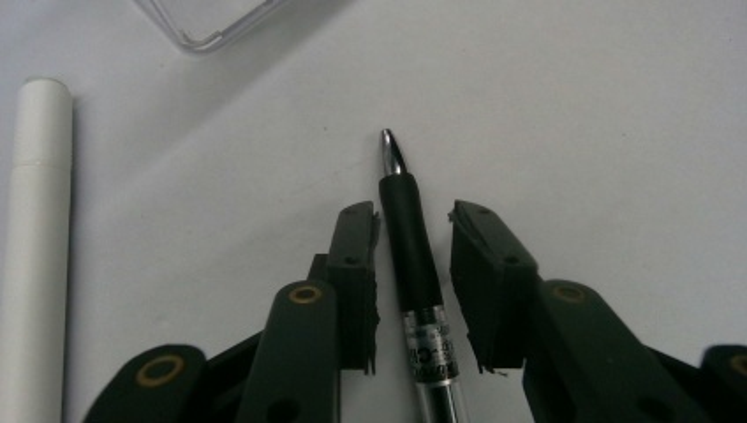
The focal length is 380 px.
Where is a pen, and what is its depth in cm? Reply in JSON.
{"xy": [434, 367], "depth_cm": 9.7}
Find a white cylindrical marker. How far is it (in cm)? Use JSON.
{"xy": [34, 277], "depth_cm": 10.3}
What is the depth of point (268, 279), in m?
0.111
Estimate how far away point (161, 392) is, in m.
0.052
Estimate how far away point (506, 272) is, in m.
0.069
